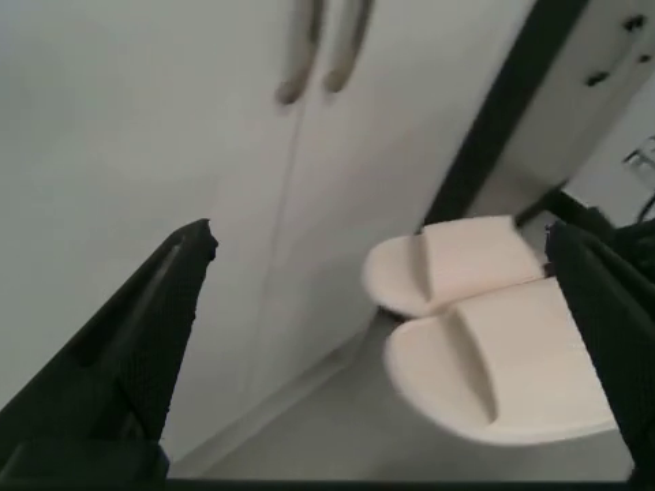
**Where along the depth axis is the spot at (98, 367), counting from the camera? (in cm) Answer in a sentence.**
It's about 7.8 cm away.

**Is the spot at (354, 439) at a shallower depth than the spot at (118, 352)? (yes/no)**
No.

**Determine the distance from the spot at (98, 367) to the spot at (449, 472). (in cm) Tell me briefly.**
79.8 cm

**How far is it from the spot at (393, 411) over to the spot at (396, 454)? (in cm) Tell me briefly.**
Around 8.1 cm.

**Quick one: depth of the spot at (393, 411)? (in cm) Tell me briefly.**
Roughly 79.7 cm.

